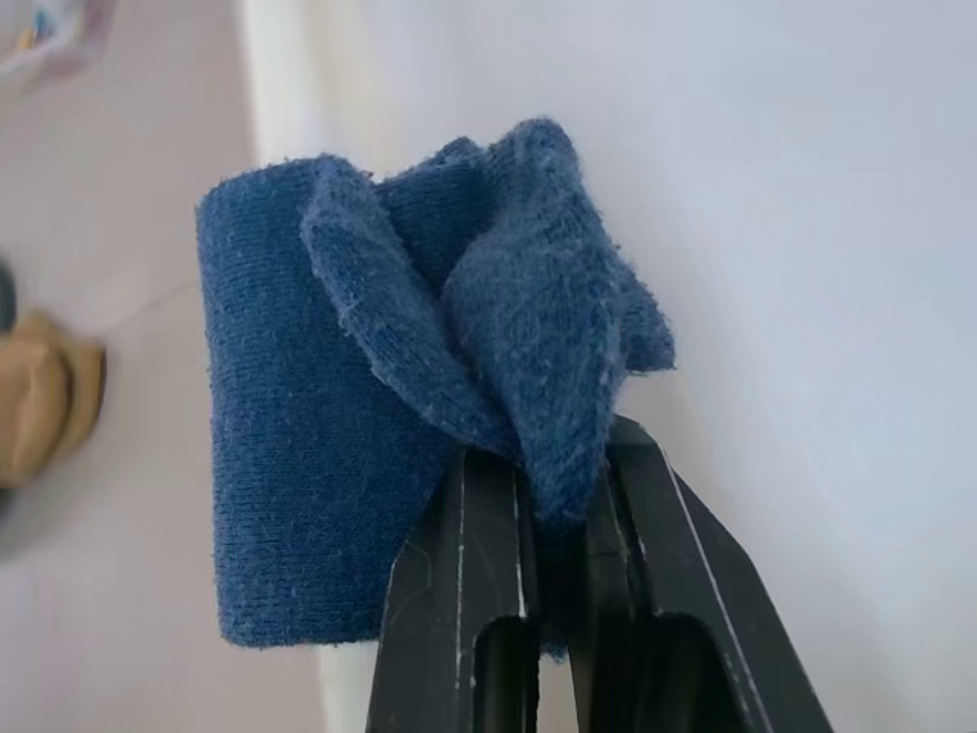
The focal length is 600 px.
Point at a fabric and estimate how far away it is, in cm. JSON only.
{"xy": [446, 304], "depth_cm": 9.5}
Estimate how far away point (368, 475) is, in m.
0.093
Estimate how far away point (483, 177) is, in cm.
10.3
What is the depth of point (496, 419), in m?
0.074
